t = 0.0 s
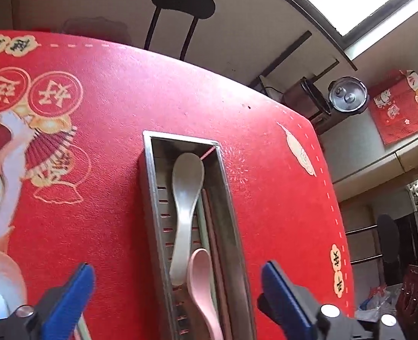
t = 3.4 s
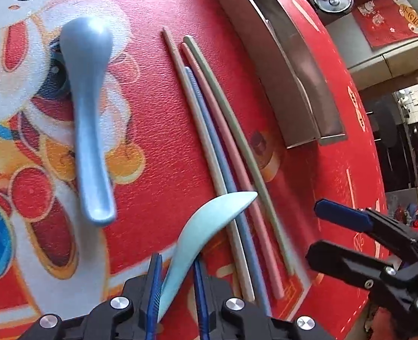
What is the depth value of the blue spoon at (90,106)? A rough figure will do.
115 millimeters
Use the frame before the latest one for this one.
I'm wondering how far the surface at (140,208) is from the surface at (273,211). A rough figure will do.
212 millimeters
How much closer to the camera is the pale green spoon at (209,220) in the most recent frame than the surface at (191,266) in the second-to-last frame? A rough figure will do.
94 millimeters
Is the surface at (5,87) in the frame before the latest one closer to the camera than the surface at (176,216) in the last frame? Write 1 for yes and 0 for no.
0
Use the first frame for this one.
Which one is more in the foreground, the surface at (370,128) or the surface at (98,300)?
the surface at (98,300)
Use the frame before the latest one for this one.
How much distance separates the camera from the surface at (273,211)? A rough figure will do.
356 millimeters
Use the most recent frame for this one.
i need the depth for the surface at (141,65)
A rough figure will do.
149 millimeters
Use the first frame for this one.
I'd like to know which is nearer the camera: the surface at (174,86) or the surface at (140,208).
the surface at (140,208)
